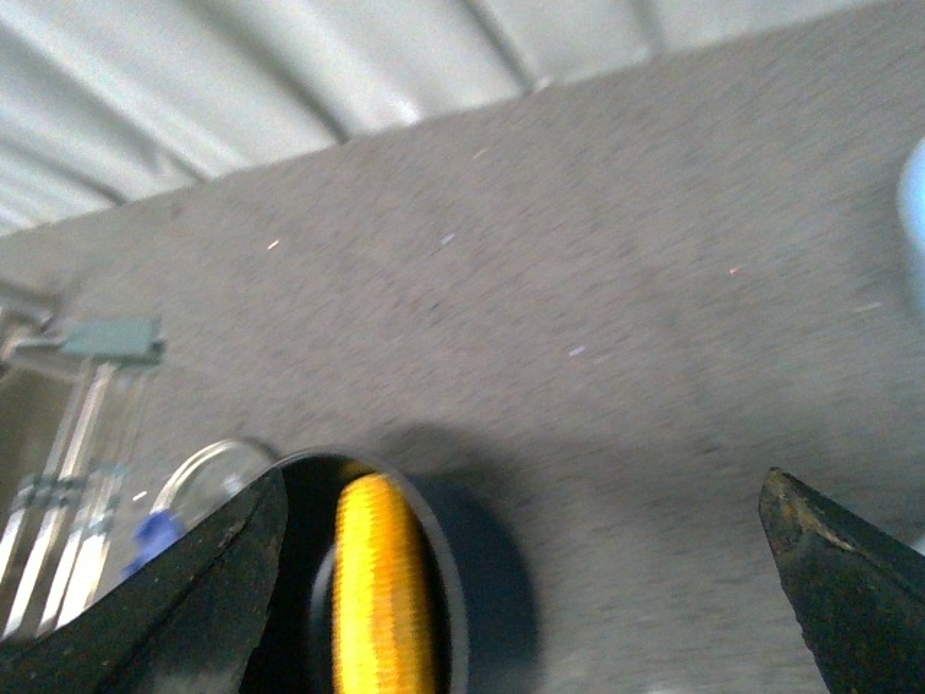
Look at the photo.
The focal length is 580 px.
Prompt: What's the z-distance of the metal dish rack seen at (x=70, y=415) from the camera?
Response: 603 millimetres

